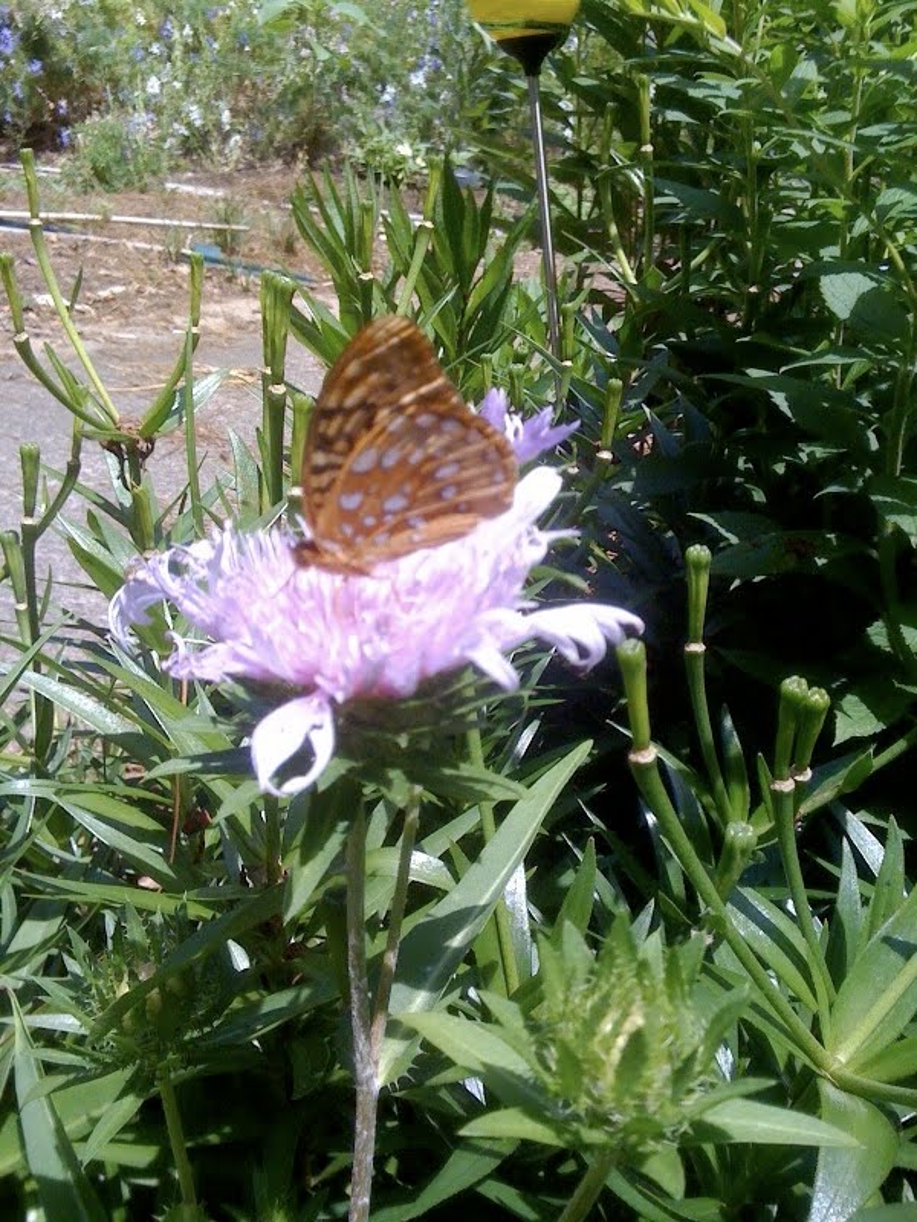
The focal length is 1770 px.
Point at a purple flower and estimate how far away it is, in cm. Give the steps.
Position in the image: (361, 619)
Endpoints: (123, 642), (636, 619)
Span in the image = sqrt((636 - 123)**2 + (642 - 619)**2) = 514 px
Physical span ~ 8.6 cm
Depth = focal length * physical span / span in the image = 1770 * 8.6 / 514 = 29.6 cm
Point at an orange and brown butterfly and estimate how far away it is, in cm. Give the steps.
Position in the image: (395, 455)
Endpoints: (379, 562), (413, 324)
Span in the image = sqrt((413 - 379)**2 + (562 - 324)**2) = 240 px
Physical span ~ 4.1 cm
Depth = focal length * physical span / span in the image = 1770 * 4.1 / 240 = 30.2 cm
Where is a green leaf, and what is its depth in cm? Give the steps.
Position in the image: (468, 906)
Endpoints: (379, 1077), (587, 741)
Span in the image = sqrt((587 - 379)**2 + (1077 - 741)**2) = 395 px
Physical span ~ 7.5 cm
Depth = focal length * physical span / span in the image = 1770 * 7.5 / 395 = 33.6 cm
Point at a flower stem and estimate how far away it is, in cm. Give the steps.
Position in the image: (716, 905)
Endpoints: (633, 752), (823, 1070)
Span in the image = sqrt((823 - 633)**2 + (1070 - 752)**2) = 370 px
Physical span ~ 6.9 cm
Depth = focal length * physical span / span in the image = 1770 * 6.9 / 370 = 33.0 cm
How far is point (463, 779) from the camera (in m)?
0.288
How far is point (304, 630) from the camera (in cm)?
29.4
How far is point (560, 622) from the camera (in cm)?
29.0
